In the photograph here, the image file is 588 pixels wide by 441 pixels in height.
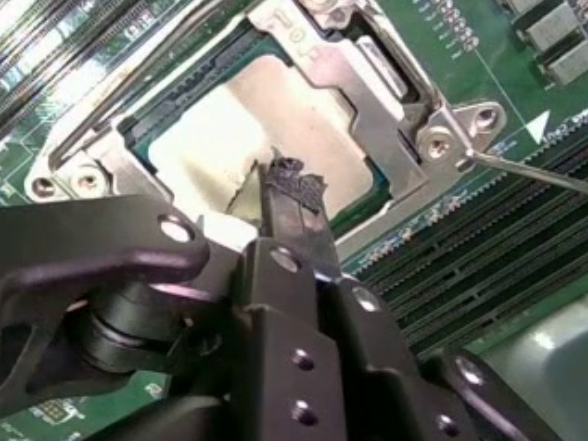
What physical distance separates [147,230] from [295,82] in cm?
7.0

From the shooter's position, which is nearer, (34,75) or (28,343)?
(28,343)

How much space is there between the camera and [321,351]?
0.327ft

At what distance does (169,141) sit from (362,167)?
0.05 meters

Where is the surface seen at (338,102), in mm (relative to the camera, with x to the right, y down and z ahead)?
(10, -26, 169)

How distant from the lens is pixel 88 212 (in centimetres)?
10.4

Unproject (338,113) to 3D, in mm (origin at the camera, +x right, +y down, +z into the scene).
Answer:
(10, -24, 170)

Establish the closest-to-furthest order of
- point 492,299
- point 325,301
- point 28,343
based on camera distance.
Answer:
point 28,343 → point 325,301 → point 492,299

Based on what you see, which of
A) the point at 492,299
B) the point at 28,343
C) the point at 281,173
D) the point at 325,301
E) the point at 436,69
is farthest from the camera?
the point at 492,299

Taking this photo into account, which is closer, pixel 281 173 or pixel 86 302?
pixel 86 302

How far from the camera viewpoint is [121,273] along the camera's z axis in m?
0.10

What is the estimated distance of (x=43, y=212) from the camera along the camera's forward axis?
0.10 m

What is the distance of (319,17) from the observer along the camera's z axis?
0.16 m

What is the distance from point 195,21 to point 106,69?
0.02m

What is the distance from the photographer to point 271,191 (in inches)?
5.88

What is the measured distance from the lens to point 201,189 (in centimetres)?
17.5

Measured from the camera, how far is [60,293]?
0.09 meters

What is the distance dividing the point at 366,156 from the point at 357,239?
0.03 metres

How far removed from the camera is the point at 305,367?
3.75 inches

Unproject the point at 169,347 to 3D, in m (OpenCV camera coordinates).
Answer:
(-0.019, 0.020, 0.112)

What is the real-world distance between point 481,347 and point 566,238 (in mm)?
40

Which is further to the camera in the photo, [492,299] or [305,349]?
[492,299]

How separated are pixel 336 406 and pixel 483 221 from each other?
0.12 metres
